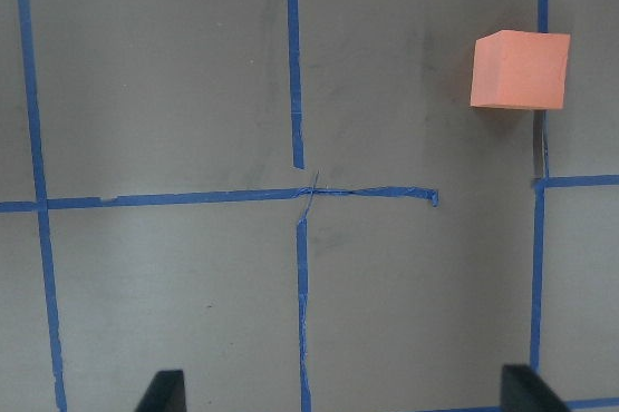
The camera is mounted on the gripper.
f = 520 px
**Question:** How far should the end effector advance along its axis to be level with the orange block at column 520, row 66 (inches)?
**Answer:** roughly 11.7 inches

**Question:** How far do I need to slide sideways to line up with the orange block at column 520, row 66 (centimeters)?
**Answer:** 17.2 centimeters to the right

